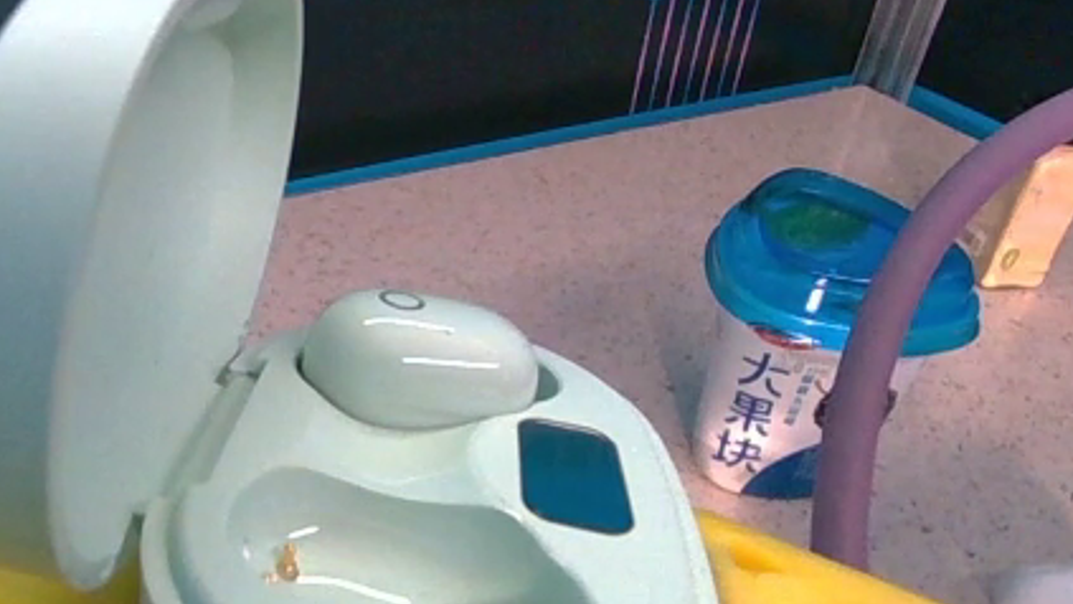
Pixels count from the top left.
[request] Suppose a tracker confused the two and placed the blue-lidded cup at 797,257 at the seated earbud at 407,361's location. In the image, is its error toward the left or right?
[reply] left
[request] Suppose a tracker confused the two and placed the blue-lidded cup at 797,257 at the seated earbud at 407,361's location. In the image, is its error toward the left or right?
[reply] left
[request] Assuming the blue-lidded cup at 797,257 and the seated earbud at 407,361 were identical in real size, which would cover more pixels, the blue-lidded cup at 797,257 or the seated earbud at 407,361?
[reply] the seated earbud
